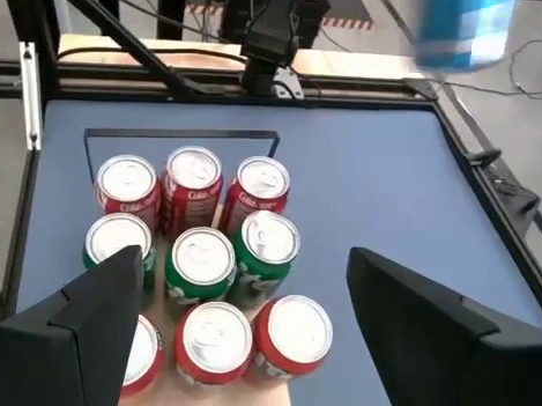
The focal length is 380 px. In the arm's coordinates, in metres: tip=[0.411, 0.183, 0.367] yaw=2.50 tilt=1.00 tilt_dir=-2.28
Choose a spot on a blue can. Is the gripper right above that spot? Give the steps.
Blue can: pixel (465, 16)
Going straight down, the gripper lands: below the picture
Offset right in the picture ~ 0.145 m
Offset up in the picture ~ 0.179 m
Picture right, in the arm's axes = (cos(yaw), sin(yaw)) = (cos(2.50), sin(2.50)) = (-0.801, 0.598)
Picture up, in the arm's axes = (-sin(yaw), cos(yaw)) = (-0.598, -0.801)
Move = offset right * picture right + offset up * picture up = 0.145 * (-0.801, 0.598) + 0.179 * (-0.598, -0.801) = (-0.223, -0.057) m
Goal = tip + move = (0.411, 0.183) + (-0.223, -0.057) = (0.188, 0.126) m
Length of the move = sqrt((-0.223)**2 + (-0.057)**2) = 0.230 m
Lined up (within 0.02 m)? 0.230 >= 0.02, so no
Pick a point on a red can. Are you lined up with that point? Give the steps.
Red can: pixel (191, 176)
Going straight down, the gripper lands: below the picture
Offset right in the picture ~ -0.017 m
Offset up in the picture ~ 0.185 m
Picture right, in the arm's axes = (cos(yaw), sin(yaw)) = (cos(2.50), sin(2.50)) = (-0.801, 0.598)
Picture up, in the arm's axes = (-sin(yaw), cos(yaw)) = (-0.598, -0.801)
Move = offset right * picture right + offset up * picture up = -0.017 * (-0.801, 0.598) + 0.185 * (-0.598, -0.801) = (-0.097, -0.158) m
Goal = tip + move = (0.411, 0.183) + (-0.097, -0.158) = (0.314, 0.025) m
Length of the move = sqrt((-0.097)**2 + (-0.158)**2) = 0.185 m
Lined up (within 0.02 m)? 0.185 >= 0.02, so no
